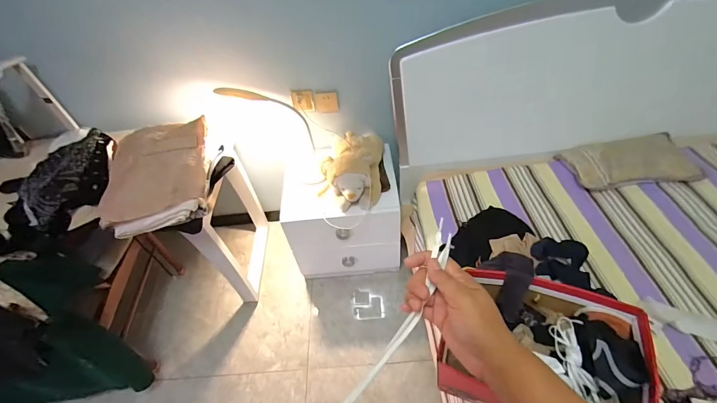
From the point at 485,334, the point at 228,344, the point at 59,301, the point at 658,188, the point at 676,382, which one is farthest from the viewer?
the point at 228,344

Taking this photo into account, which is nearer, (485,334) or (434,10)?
(485,334)

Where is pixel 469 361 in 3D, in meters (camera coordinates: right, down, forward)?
(0.109, 0.159, 0.335)

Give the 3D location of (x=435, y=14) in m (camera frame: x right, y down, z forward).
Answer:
(0.361, -0.881, 1.599)

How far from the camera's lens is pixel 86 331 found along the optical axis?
111.3 cm

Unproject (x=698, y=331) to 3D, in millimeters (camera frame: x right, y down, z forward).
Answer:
(908, 346, 904)

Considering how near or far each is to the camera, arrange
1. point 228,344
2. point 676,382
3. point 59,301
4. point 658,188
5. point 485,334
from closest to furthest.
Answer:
point 485,334, point 676,382, point 59,301, point 658,188, point 228,344

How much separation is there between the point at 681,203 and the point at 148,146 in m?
1.79

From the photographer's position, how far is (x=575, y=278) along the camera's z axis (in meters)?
0.99

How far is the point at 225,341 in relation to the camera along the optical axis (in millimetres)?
1456

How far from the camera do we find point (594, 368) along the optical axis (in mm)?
704

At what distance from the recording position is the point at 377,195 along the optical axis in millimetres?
1283

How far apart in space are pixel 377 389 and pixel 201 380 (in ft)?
2.26

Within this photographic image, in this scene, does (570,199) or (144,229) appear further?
(570,199)

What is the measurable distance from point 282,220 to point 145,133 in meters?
0.53

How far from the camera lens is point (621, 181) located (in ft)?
4.11

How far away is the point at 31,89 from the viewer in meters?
1.20

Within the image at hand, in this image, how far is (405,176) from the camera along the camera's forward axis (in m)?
1.41

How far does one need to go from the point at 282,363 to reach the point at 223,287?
18.76 inches

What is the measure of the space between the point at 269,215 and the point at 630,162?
1606 millimetres

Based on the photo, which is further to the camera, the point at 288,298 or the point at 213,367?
the point at 288,298

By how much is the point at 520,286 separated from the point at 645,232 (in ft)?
2.16

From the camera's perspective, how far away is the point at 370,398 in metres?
1.27
